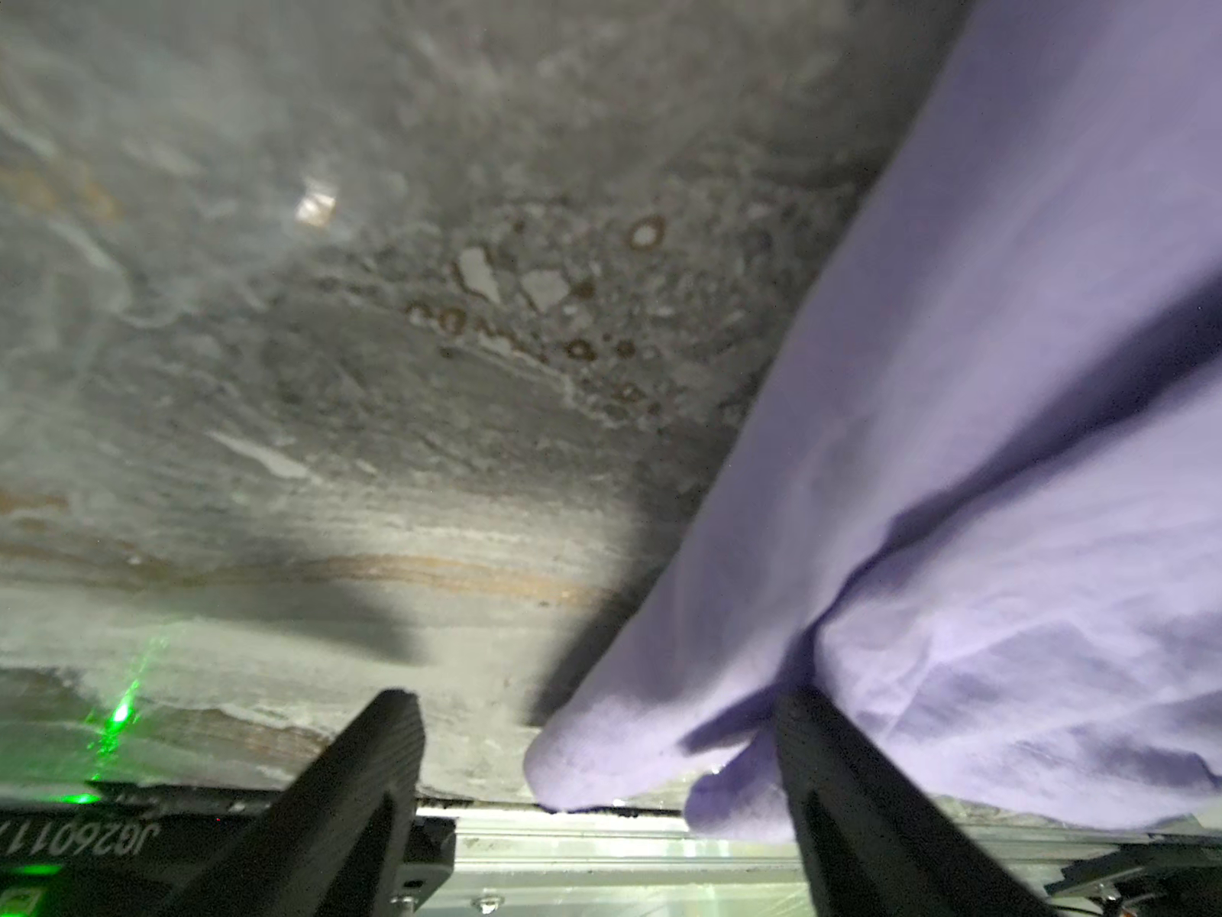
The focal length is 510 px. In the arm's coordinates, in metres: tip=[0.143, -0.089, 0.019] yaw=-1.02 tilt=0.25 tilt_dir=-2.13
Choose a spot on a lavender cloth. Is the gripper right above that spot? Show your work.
Lavender cloth: at (1107, 441)
Spot straight below the gripper: (599, 704)
Offset right in the image ≈ 0.064 m
Offset up in the image ≈ 0.058 m
Image right, in the arm's axes = (cos(yaw), sin(yaw)) = (cos(-1.02), sin(-1.02)) = (0.523, -0.852)
Image up, in the arm's axes = (-sin(yaw), cos(yaw)) = (0.852, 0.523)
Move = offset right · image right + offset up · image up = 0.064 · (0.523, -0.852) + 0.058 · (0.852, 0.523) = (0.083, -0.024) m
Target = tip + move = (0.143, -0.089) + (0.083, -0.024) = (0.226, -0.113) m
Length of the move = √(0.083² + (-0.024)²) = 0.086 m
Lined up (within 0.02 m)? 0.086 ≥ 0.02, so no
